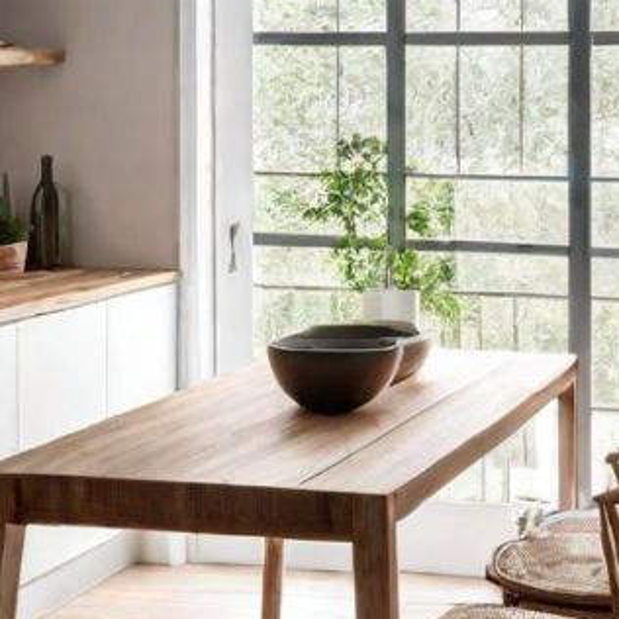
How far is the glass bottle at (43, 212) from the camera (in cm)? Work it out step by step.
Endpoints: (49, 155), (44, 271)
True span ≈ 33.8 cm
Apparent span = √((49 - 44)² + (271 - 155)²) = 116 px
Focal length ≈ 1920 px
Depth = focal length · true span / apparent span = 1920 · 33.8 / 116 = 559.4 cm
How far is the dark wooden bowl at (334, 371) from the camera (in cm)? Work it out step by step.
Endpoints: (267, 361), (399, 361)
True span ≈ 25.0 cm
Apparent span = 399 - 267 = 132 px
Depth = focal length · true span / apparent span = 1920 · 25.0 / 132 = 363.6 cm
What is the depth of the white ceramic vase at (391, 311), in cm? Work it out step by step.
Endpoints: (362, 303), (421, 310)
True span ≈ 14.1 cm
Apparent span = √((421 - 362)² + (310 - 303)²) = 59 px
Depth = focal length · true span / apparent span = 1920 · 14.1 / 59 = 458.8 cm
